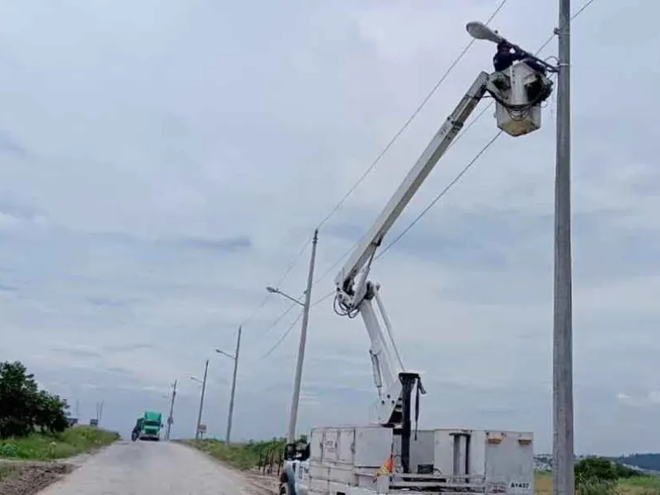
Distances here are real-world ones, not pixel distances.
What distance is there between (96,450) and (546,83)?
51.2m

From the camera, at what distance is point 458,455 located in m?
13.6

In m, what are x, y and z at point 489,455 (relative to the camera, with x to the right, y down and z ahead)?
(2.69, 3.51, 13.05)

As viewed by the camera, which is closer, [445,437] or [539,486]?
[445,437]

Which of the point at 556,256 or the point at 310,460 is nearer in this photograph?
the point at 556,256

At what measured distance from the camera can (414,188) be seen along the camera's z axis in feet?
56.1

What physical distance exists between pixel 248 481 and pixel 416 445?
19.4 metres

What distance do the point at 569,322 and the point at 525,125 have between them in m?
4.06

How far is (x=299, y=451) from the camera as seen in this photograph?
20.2m

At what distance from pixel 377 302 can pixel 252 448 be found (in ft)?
141

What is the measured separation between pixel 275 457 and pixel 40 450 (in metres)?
12.8

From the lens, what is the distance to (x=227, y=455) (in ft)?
179

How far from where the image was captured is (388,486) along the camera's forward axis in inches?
495

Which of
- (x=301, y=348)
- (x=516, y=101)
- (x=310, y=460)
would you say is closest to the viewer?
(x=516, y=101)

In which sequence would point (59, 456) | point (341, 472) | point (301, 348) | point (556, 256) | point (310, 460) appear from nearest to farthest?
point (556, 256) → point (341, 472) → point (310, 460) → point (301, 348) → point (59, 456)

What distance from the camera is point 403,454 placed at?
1440cm

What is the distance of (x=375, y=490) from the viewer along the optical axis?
12.8m

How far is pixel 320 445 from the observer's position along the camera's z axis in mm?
16862

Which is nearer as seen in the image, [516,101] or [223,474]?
[516,101]

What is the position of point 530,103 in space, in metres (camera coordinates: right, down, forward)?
(3.16, -2.27, 12.17)

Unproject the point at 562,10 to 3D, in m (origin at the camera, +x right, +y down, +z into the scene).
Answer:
(3.17, -3.24, 10.51)

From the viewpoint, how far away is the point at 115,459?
4240cm

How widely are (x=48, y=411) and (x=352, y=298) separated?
39.4m
